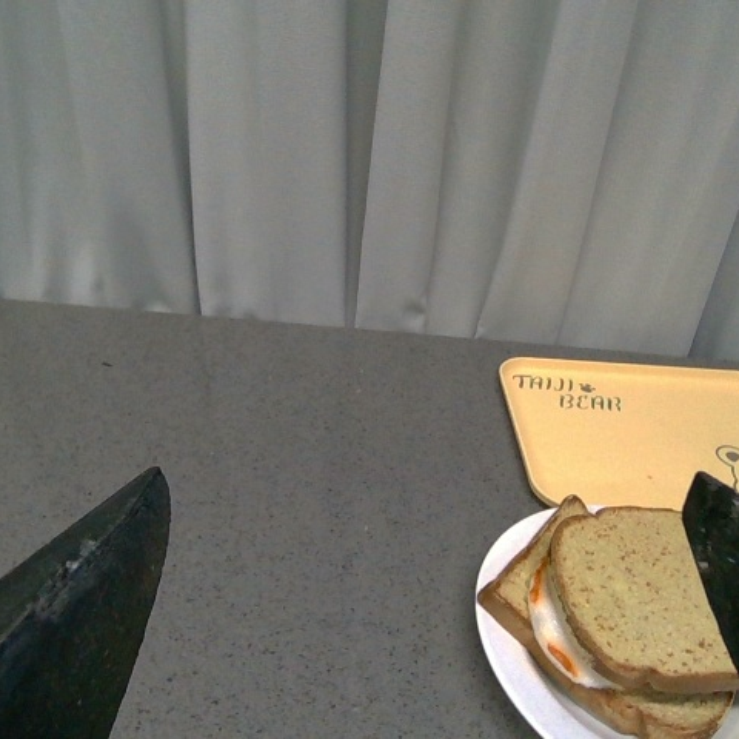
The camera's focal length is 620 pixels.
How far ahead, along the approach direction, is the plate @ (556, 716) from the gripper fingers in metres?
0.116 m.
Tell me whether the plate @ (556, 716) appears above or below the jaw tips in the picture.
Below.
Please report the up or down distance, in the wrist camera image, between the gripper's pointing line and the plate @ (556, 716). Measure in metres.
0.259 m down.
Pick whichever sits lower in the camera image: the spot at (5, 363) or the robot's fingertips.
The robot's fingertips.
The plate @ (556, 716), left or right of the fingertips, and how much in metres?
0.094 m to the right.
